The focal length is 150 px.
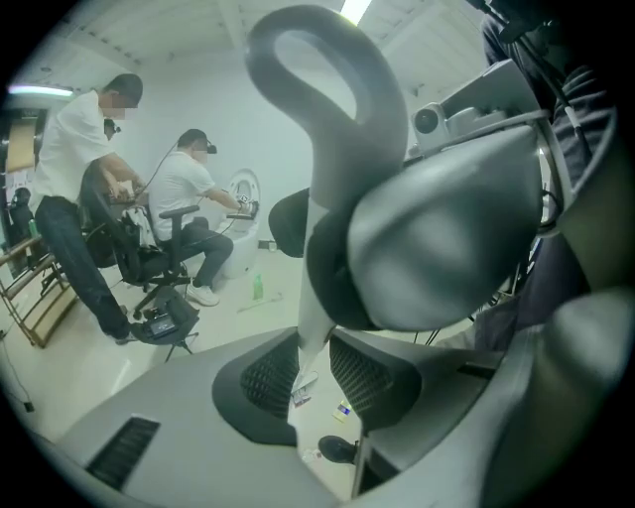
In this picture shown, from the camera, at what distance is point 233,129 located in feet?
4.438

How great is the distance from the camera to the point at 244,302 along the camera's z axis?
3.563 ft

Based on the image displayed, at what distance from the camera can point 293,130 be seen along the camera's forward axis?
1.484 meters

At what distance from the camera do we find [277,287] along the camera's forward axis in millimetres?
1334

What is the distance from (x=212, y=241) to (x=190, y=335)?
2.106ft

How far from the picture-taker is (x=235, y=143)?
1.427 m

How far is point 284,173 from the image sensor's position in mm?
1676

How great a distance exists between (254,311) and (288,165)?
160.1cm

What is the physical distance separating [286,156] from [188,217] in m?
1.303

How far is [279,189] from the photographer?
1.744 m

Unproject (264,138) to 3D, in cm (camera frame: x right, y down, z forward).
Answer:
(-56.2, -129.3, 146.7)

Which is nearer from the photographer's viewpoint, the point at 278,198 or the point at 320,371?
the point at 320,371

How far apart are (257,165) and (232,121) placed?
2.090 ft

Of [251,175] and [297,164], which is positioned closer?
[251,175]

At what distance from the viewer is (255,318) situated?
0.964 m

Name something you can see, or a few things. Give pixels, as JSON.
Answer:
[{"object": "white shaft", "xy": [310, 327]}, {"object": "grey loop handle", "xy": [327, 80]}]

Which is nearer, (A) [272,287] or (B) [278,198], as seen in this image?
(A) [272,287]

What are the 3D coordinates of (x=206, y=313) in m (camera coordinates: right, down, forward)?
(-0.762, 0.461, 0.900)
